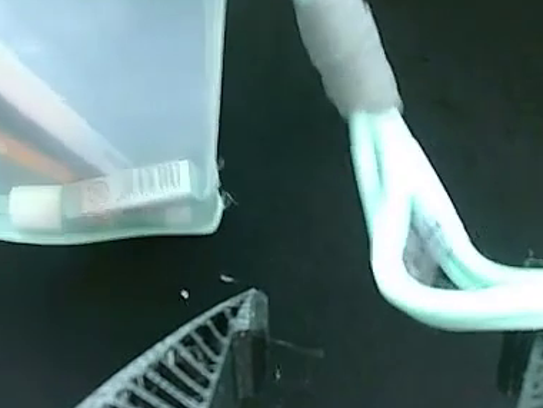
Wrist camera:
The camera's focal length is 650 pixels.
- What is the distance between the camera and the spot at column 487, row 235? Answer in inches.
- About 12.0 in.
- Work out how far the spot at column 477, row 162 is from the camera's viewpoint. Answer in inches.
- About 12.5 in.
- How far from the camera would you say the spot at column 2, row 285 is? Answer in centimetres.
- About 36.3 cm.
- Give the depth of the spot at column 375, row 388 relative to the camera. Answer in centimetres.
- About 30.2 cm.
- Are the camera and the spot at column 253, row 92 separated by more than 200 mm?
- Yes.
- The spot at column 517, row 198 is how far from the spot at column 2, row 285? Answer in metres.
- About 0.276 m.
